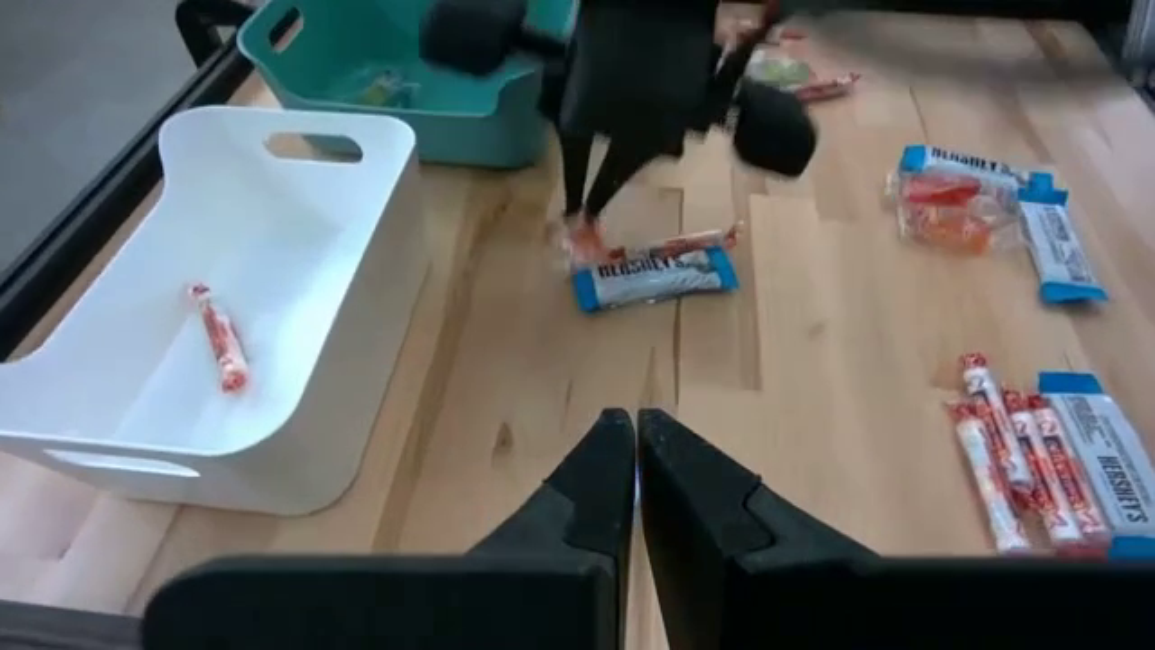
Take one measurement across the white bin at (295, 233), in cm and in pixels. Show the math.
Real span ≈ 20.2 cm
Edge pixels: (151, 499), (284, 112)
Span in pixels = sqrt((284 - 151)^2 + (499 - 112)^2) = 409 px
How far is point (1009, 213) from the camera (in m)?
0.37
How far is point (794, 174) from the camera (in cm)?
27.2
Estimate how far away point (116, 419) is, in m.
0.28
